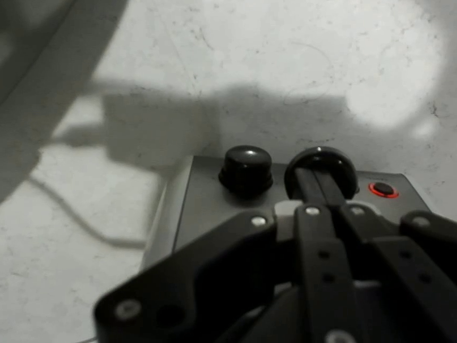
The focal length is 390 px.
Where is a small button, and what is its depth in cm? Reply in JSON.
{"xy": [381, 189], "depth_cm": 21.5}
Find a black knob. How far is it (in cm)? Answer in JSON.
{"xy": [244, 176], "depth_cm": 19.9}
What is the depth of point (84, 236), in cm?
29.0
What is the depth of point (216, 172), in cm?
21.8
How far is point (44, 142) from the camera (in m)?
0.254
